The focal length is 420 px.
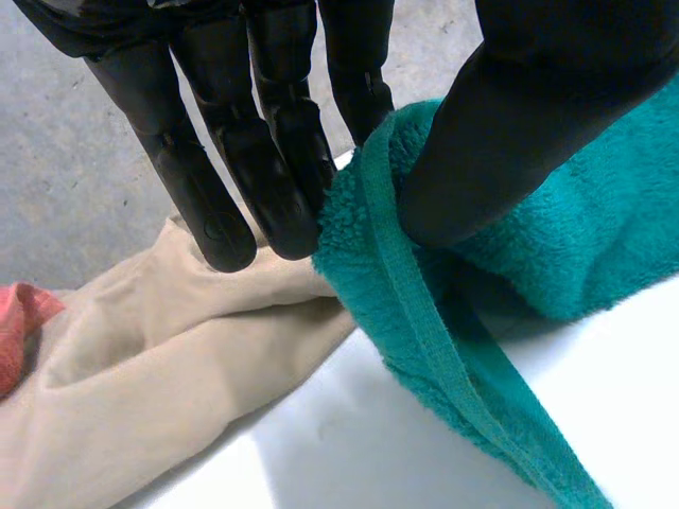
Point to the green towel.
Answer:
[424,308]

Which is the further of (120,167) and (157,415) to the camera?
(120,167)

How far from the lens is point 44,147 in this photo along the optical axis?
54.7 centimetres

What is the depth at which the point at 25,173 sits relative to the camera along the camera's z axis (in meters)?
0.545

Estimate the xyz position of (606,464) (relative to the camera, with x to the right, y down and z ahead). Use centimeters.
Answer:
(8.6, 6.7, 13.3)

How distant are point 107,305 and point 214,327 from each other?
10.1 centimetres

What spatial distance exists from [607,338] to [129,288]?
0.283 meters

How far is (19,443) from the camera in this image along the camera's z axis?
0.637 ft

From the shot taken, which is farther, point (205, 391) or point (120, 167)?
point (120, 167)

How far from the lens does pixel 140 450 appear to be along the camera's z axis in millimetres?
183

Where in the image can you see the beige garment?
(160, 362)

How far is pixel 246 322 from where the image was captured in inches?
9.25

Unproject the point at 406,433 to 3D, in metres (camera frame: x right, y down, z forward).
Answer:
(0.027, 0.072, 0.171)

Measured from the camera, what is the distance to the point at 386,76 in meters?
0.725

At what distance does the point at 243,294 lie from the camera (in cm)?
24.0

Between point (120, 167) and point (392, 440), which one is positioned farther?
point (120, 167)

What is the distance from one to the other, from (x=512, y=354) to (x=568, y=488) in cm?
6.4

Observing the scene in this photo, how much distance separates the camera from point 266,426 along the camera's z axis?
20.6 cm

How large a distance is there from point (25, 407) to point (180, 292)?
0.099 metres
